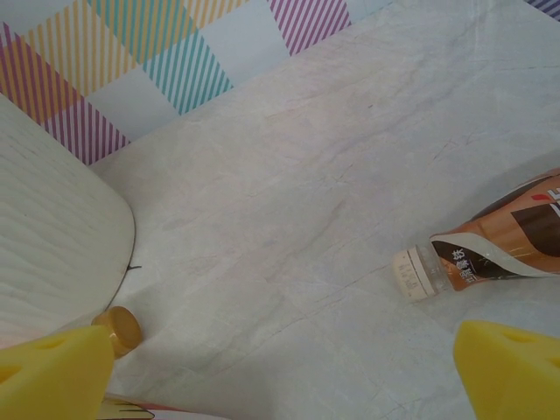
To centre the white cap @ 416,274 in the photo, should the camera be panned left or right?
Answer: right
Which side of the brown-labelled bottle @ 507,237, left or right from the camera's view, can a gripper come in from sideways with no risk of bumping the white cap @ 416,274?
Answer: right
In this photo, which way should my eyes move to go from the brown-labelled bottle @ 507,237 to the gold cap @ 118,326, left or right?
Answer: left
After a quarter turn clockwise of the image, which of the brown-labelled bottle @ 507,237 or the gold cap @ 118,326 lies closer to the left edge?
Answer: the gold cap
